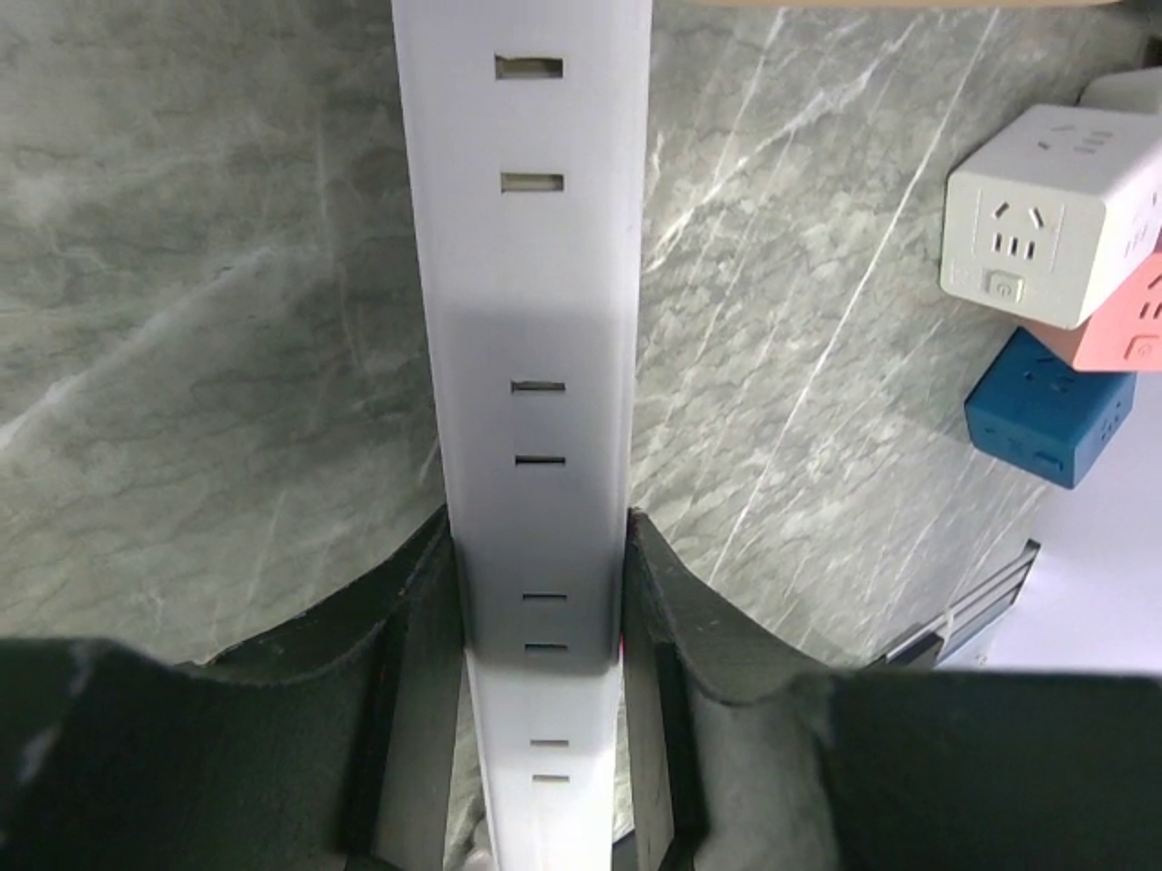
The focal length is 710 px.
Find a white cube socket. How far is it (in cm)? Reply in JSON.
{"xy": [1055, 207], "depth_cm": 25.5}
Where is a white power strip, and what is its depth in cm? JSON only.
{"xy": [521, 89], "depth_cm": 9.0}
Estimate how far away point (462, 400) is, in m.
0.111
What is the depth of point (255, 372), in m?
0.147
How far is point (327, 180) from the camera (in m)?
0.139
